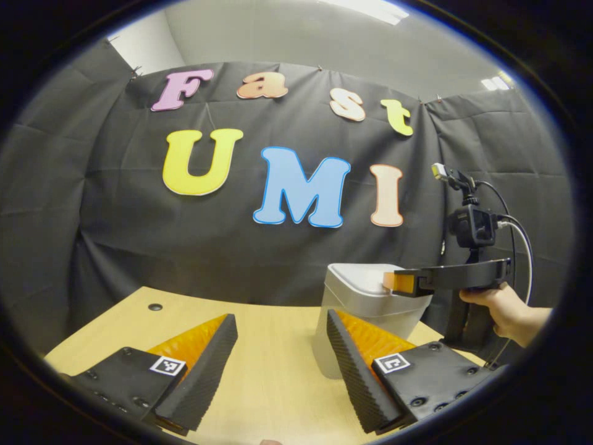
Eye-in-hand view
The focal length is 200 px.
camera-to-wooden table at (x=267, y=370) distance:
353 mm.
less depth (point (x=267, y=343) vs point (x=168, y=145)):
Point (x=267, y=343).
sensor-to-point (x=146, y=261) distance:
633 mm.
